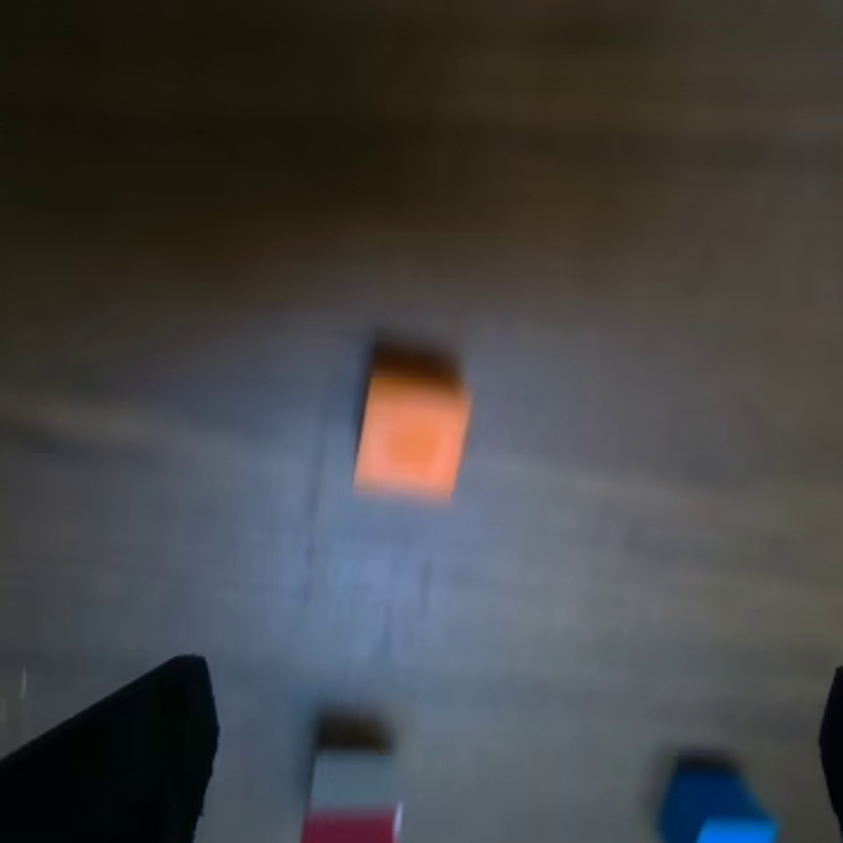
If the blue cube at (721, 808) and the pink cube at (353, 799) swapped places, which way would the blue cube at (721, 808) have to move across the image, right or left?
Left

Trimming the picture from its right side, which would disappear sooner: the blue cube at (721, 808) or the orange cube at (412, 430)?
The blue cube

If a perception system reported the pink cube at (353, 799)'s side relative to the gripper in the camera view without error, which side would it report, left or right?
Left

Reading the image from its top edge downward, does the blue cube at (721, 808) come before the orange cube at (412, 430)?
No

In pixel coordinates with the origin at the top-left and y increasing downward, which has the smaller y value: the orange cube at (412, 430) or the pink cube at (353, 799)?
The orange cube

